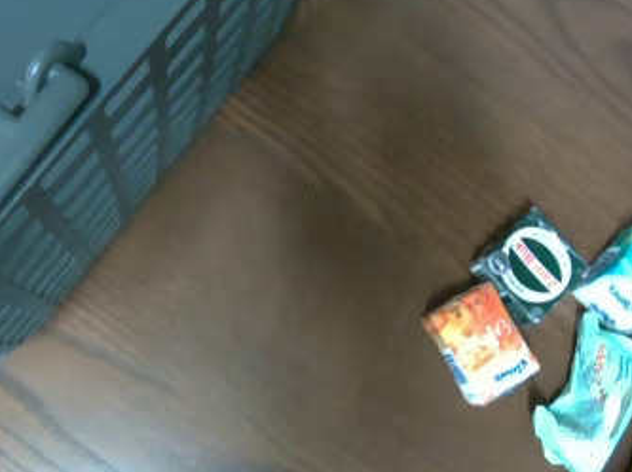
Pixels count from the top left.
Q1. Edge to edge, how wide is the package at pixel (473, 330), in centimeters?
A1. For the package at pixel (473, 330), the width is 5 centimeters.

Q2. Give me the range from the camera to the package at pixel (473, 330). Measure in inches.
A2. Along the camera's viewing axis, the package at pixel (473, 330) is 17 inches out.

